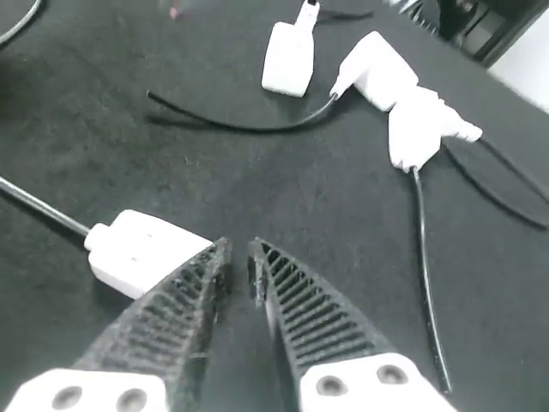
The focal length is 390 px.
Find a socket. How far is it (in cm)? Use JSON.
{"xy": [141, 249], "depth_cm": 15.4}
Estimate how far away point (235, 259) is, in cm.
18.5
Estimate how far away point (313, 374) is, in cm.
7.7
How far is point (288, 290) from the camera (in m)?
0.11
